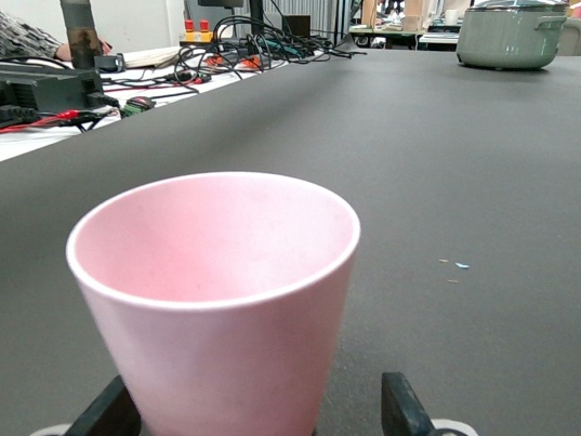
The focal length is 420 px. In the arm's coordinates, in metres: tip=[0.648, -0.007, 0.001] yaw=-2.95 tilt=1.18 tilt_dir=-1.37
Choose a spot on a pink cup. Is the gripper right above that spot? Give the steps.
Pink cup: at (212, 276)
Going straight down, the gripper lands at: (262, 402)
Error right in the image: about -0.017 m
Error up in the image: about 0.012 m
Image right, in the arm's axes = (cos(yaw), sin(yaw)) = (cos(-2.95), sin(-2.95)) = (-0.982, -0.190)
Image up, in the arm's axes = (-sin(yaw), cos(yaw)) = (0.190, -0.982)
Move = error right * image right + error up * image up = -0.017 * (-0.982, -0.190) + 0.012 * (0.190, -0.982) = (0.019, -0.009) m
Target = tip + move = (0.648, -0.007) + (0.019, -0.009) = (0.667, -0.016) m
Distance to move = sqrt(0.019^2 + (-0.009)^2) = 0.021 m
Lined up (within 0.02 m)? 0.021 >= 0.02, so no
